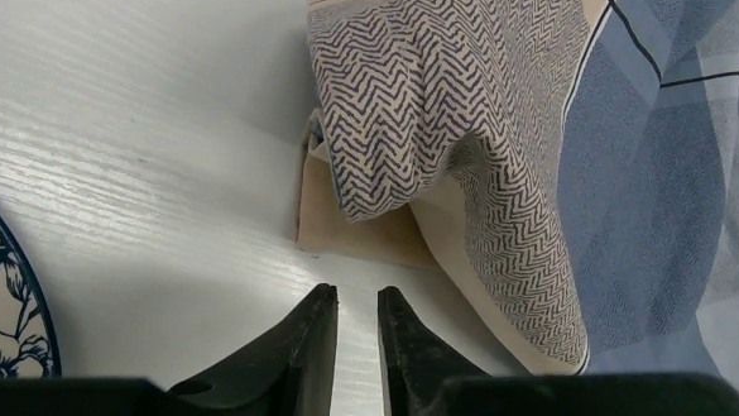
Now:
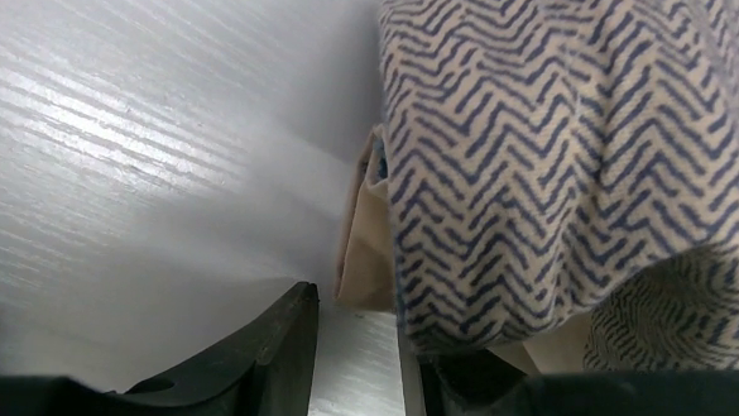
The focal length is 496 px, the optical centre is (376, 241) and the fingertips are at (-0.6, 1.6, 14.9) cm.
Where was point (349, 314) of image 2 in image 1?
[306, 256]
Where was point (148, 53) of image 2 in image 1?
[141, 77]
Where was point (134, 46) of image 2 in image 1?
[130, 73]
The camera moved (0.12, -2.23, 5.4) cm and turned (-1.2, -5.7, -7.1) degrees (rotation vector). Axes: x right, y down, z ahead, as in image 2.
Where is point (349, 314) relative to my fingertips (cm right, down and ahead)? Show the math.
In image 1: (306, 256)
Lens distortion: small
Corrected for the turn = (306, 256) rotated by (1.2, 5.7, 7.1) degrees = (355, 240)
Parallax in y = 240 - 314 = -74 px
Pixels from centre = 240 - 241 = -1 px
Depth = (focal length * move down - pixels from centre * move ahead) / parallax = (496 * (-2.23) - (-1) * 5.4) / (-74) = (-1106.08 - (-5.4)) / (-74) = -1100.68 / (-74) = 14.9 cm
Right of the camera = (x - centre x) * depth / focal length = (349 - 376) * 14.9 / 496 = -0.8 cm
Down from the camera = (y - centre y) * depth / focal length = (314 - 241) * 14.9 / 496 = 2.2 cm
Offset = (right, down, depth) - fingertips = (-0.8, 2.2, 14.9) - (-0.6, 1.6, 14.9) = (-0.2, 0.6, 0.0) cm
Would closing now pinch that exact spot? yes
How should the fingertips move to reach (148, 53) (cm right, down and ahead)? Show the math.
In image 1: (141, 77)
Lens distortion: small
Corrected for the turn = (141, 77) rotated by (1.2, 5.7, 7.1) degrees = (219, 48)
Parallax in x = 219 - 148 = 71 px
Pixels from centre = 219 - 376 = -157 px
Depth = (focal length * move right - pixels from centre * move ahead) / parallax = (496 * 0.12 - (-157) * 5.4) / 71 = (59.52 - (-847.8)) / 71 = 907.32 / 71 = 12.8 cm
Right of the camera = (x - centre x) * depth / focal length = (148 - 376) * 12.8 / 496 = -5.9 cm
Down from the camera = (y - centre y) * depth / focal length = (53 - 241) * 12.8 / 496 = -4.9 cm
Offset = (right, down, depth) - fingertips = (-5.9, -4.9, 12.8) - (-0.6, 1.6, 14.9) = (-5.3, -6.5, -2.1) cm
Would closing now pinch that exact spot? no
